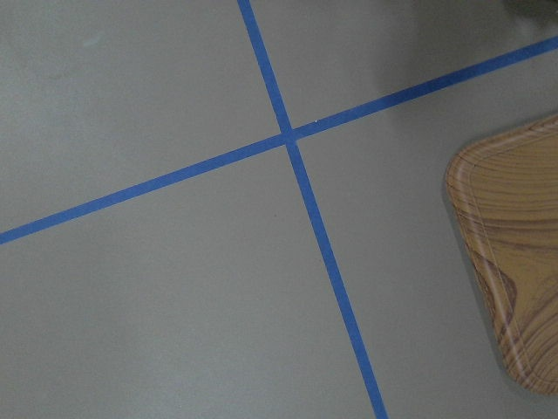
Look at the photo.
Q1. Range to the point at (159, 263) (centimetres)?
A1. 36.4 centimeters

Q2. Give me the depth of the point at (471, 67). Report lengths in centimetres.
A2. 33.3 centimeters

Q3. What distance is the point at (37, 30) from the camera at (centimetres)?
A3. 36.5 centimeters

Q4. How far from the point at (450, 218) is the point at (471, 67) (centimetres)?
A4. 12.5 centimeters

Q5. Estimate the distance from the camera to the point at (544, 188). Report lengths in centimetres.
A5. 31.7 centimeters

Q6. Say the depth of the point at (450, 218). Report lengths in centimetres.
A6. 33.9 centimeters

Q7. Please tell me the depth of the point at (377, 51) as seen from the camera. Report lengths in centimetres.
A7. 33.9 centimeters

